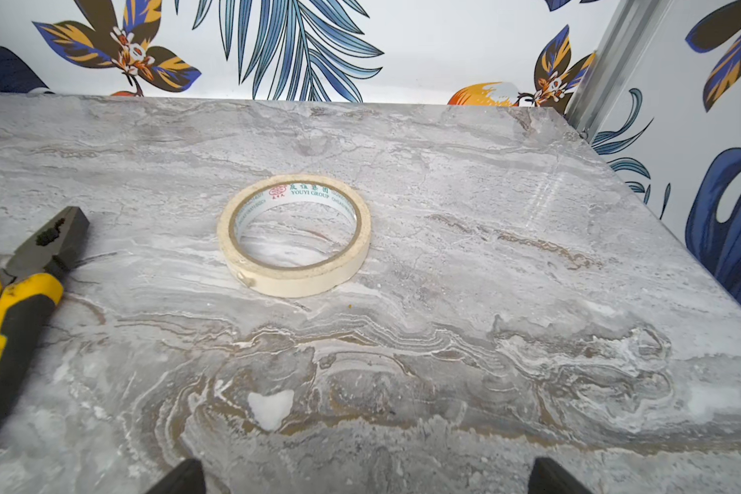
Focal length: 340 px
Question: Teleop here, how wide is the tape roll so I can set the jaws? Reply in plain English.
Answer: That'd be about 3.6 in.

Question: Tell me the distance from the camera to the tape roll. Reply in plain English.
Answer: The tape roll sits about 7.5 in away.

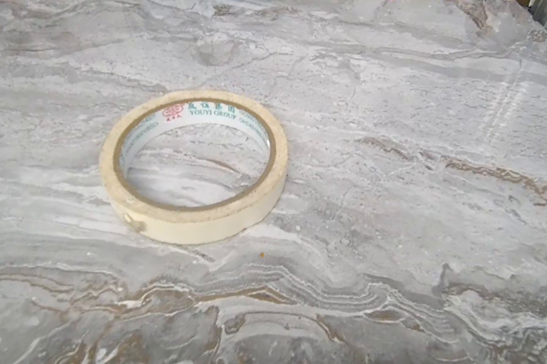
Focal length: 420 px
Question: Tell me the distance from the camera to the tape roll. Reply in plain English.
Answer: The tape roll sits about 7.5 in away.

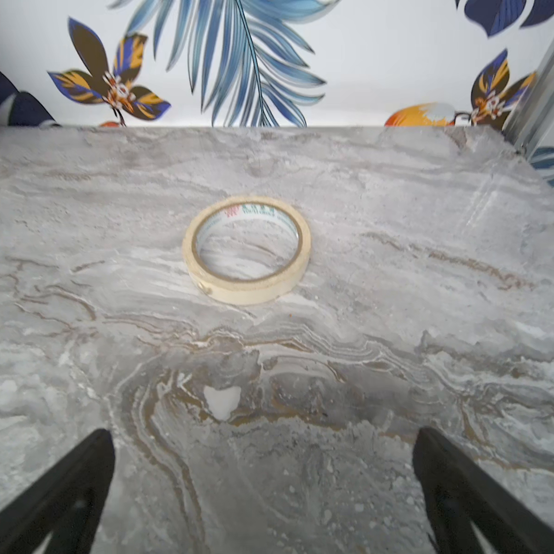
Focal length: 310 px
Question: Tell me the distance from the camera to the tape roll. Reply in plain English.
Answer: The tape roll sits about 8.2 in away.

